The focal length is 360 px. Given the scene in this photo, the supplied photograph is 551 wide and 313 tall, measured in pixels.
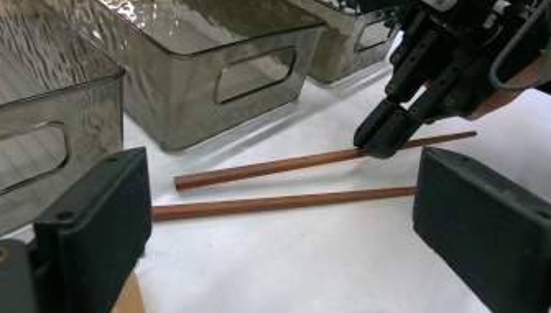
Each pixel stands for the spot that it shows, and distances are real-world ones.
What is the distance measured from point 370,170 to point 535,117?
28.9 cm

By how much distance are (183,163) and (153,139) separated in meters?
0.030

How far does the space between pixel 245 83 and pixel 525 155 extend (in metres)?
0.286

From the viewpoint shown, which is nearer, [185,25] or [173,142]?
[173,142]

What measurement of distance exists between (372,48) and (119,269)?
0.385 meters

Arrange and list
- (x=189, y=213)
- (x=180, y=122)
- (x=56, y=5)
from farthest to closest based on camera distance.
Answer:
1. (x=56, y=5)
2. (x=180, y=122)
3. (x=189, y=213)

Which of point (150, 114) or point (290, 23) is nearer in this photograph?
point (150, 114)

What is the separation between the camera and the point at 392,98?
0.260 m

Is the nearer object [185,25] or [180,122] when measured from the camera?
[180,122]

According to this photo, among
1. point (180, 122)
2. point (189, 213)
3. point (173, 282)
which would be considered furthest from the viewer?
point (180, 122)

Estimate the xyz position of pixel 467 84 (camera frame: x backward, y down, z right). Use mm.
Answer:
(-212, -42, 112)

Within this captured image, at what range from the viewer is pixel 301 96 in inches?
13.69

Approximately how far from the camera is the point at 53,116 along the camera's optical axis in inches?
6.00

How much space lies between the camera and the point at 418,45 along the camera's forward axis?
0.800ft

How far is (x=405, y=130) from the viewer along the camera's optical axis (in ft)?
0.809

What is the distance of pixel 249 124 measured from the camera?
293 millimetres

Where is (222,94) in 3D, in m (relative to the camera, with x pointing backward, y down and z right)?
(-0.309, -0.054, -0.046)

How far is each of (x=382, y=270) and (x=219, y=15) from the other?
294 millimetres

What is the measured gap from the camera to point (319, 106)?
1.121 ft

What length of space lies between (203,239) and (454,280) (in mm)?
154

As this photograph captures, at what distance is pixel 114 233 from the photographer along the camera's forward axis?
0.244 feet

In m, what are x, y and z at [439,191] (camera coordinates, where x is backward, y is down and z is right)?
(-0.089, 0.008, 0.040)

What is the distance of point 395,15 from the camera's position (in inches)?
15.48
